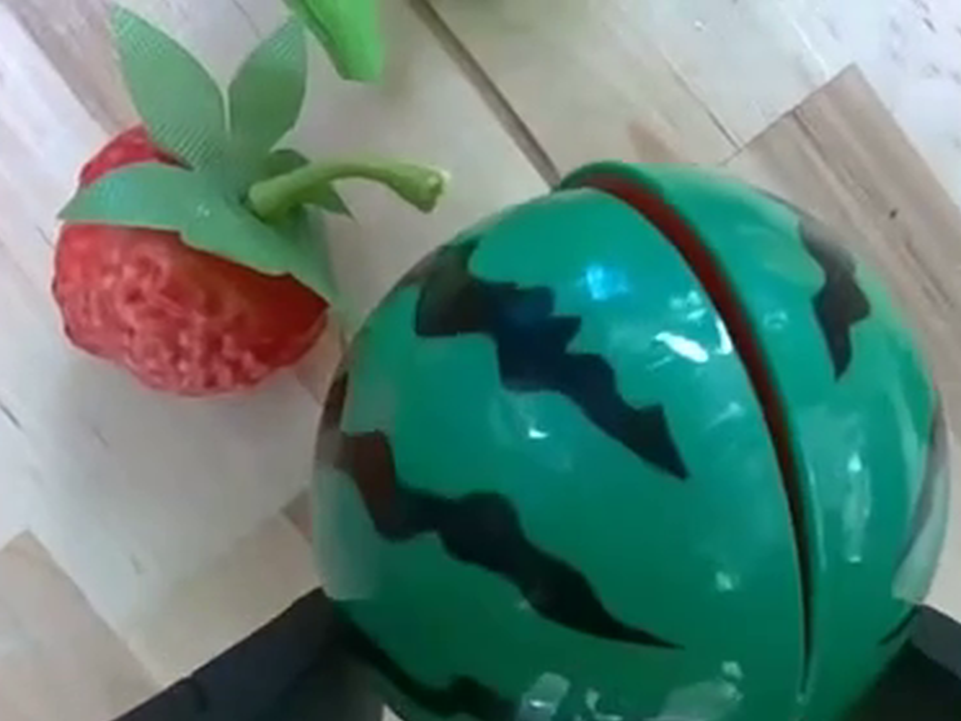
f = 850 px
If you listed the objects in the order a Hebrew reader scans a line, which comes first, the strawberry at (166, 285) or the green striped melon ball at (605, 463)?
A: the green striped melon ball
B: the strawberry
A

With x increasing rightward in the image, would sorting the list [the green striped melon ball at (605, 463), the strawberry at (166, 285)] by ascending x leave it unchanged?
A: no
B: yes
A

Sweeping your gaze up the frame from its lower edge, which would you notice first, the green striped melon ball at (605, 463) or the strawberry at (166, 285)?
A: the green striped melon ball
B: the strawberry
A

